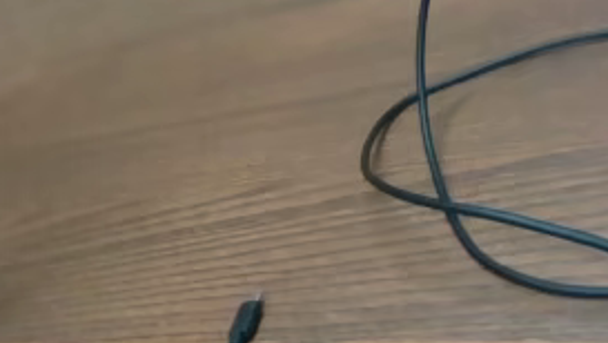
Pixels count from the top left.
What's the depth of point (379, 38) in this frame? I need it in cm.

53.5 cm

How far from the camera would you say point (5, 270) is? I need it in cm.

45.7 cm

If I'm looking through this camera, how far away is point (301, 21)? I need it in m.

0.607 m

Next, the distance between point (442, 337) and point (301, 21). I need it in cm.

36.6 cm

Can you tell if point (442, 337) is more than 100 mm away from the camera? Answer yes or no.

yes

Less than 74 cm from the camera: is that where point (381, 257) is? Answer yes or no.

yes

